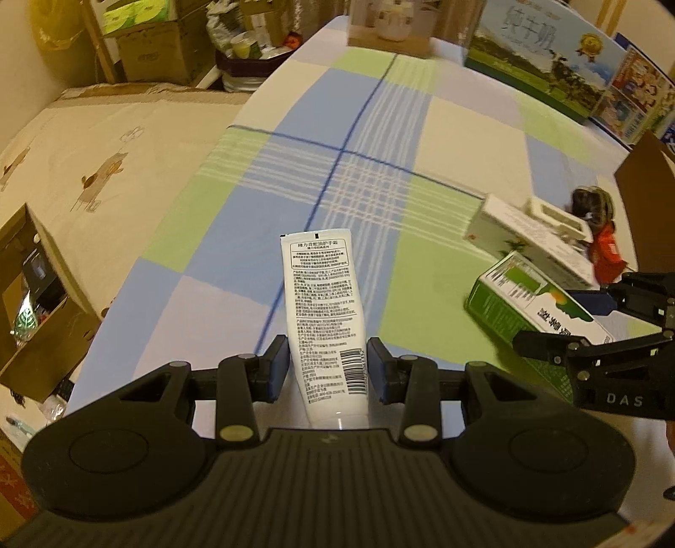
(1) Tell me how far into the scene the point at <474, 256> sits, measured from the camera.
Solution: About 25 centimetres.
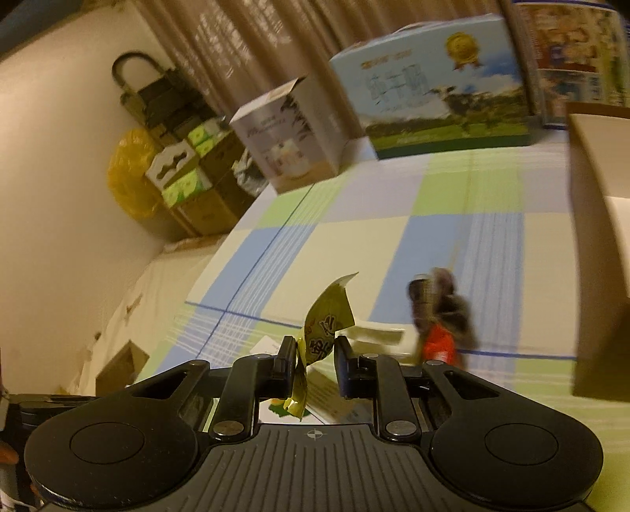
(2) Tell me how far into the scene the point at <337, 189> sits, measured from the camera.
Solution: About 49 centimetres.
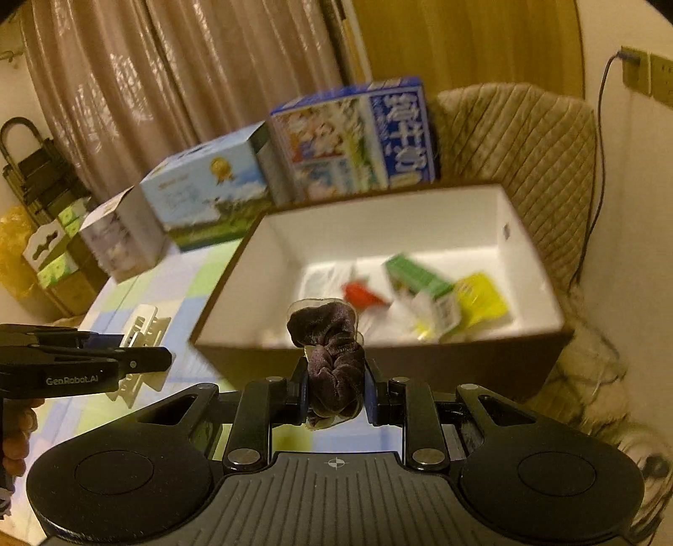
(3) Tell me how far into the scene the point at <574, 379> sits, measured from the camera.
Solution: About 53 centimetres.
